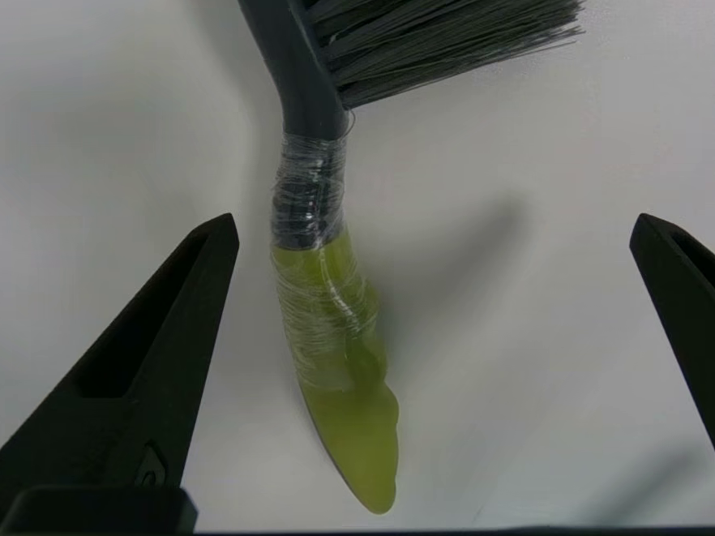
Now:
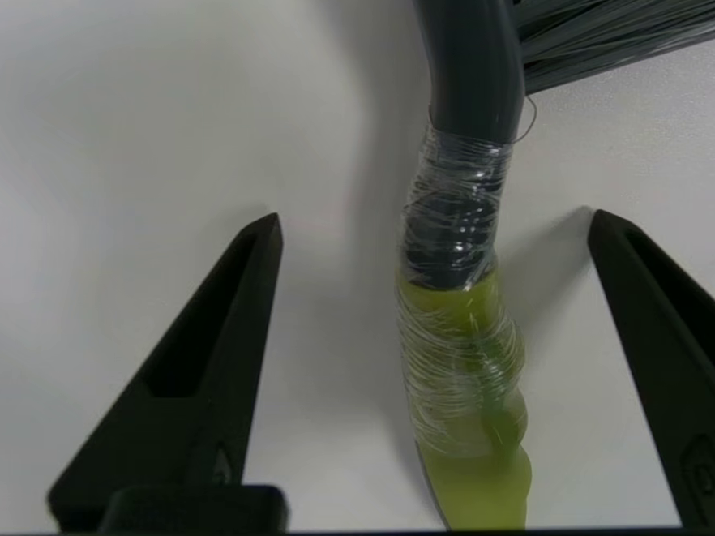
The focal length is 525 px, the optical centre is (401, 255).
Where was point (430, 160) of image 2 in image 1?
[283, 154]
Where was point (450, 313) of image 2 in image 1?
[304, 267]
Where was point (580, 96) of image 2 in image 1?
[417, 109]
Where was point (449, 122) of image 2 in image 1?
[296, 125]
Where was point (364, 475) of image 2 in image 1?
[277, 427]
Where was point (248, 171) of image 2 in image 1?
[169, 168]
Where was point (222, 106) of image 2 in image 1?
[147, 117]
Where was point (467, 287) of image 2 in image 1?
[316, 247]
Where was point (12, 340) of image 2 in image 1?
out of view
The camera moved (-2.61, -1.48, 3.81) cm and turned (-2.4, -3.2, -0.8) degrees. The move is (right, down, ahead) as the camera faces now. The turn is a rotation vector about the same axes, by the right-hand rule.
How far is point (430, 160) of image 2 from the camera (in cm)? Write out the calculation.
Match in image 1: (283, 154)
Lens distortion: small
Corrected for the turn = (283, 154) rotated by (2.4, 3.2, 0.8) degrees = (314, 131)
Parallax in x = 314 - 430 = -116 px
Pixels from centre = 314 - 401 = -87 px
Depth = (focal length * move right - pixels from centre * move ahead) / parallax = (525 * (-2.61) - (-87) * 3.81) / (-116) = (-1370.25 - (-331.47)) / (-116) = -1038.78 / (-116) = 9.0 cm
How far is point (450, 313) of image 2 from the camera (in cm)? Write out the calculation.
Match in image 1: (304, 267)
Lens distortion: small
Corrected for the turn = (304, 267) rotated by (2.4, 3.2, 0.8) degrees = (334, 244)
Parallax in x = 334 - 450 = -116 px
Pixels from centre = 334 - 401 = -67 px
Depth = (focal length * move right - pixels from centre * move ahead) / parallax = (525 * (-2.61) - (-67) * 3.81) / (-116) = (-1370.25 - (-255.27)) / (-116) = -1114.98 / (-116) = 9.6 cm
